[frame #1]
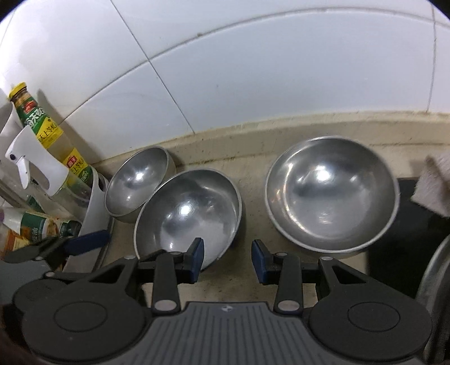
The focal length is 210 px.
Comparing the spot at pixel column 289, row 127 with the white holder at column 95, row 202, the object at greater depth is the white holder at column 95, row 202.
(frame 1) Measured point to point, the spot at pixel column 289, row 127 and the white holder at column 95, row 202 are 29.6 centimetres apart.
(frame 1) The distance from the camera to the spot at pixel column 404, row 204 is 15.7 centimetres.
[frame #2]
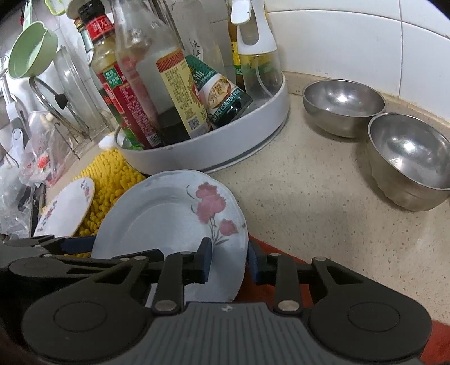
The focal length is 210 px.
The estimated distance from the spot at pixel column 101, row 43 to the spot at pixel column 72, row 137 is 37.8 centimetres.
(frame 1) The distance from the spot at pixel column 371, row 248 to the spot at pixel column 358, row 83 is 17.2 centimetres.
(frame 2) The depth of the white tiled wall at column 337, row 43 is 22.9 centimetres.
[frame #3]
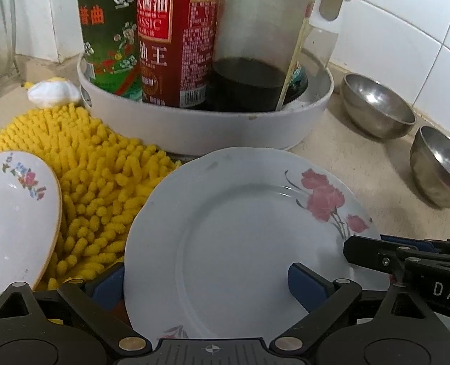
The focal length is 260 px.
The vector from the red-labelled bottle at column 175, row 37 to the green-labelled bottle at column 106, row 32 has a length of 8.0 centimetres.
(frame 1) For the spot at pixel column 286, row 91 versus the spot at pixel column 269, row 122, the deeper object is the spot at pixel column 269, row 122.
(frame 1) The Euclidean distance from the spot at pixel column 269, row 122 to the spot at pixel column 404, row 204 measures 18.5 centimetres.
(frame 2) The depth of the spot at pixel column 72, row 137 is 43.3 centimetres.
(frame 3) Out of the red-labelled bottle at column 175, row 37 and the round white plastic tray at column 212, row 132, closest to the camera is the red-labelled bottle.
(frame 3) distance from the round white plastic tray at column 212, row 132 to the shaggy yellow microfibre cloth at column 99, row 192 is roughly 9.7 centimetres
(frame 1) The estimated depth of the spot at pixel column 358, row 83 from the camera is 17.2 centimetres.
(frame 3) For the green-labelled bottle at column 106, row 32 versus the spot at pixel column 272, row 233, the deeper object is the green-labelled bottle at column 106, row 32.
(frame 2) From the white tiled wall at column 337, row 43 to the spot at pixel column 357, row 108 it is 11.6 centimetres.
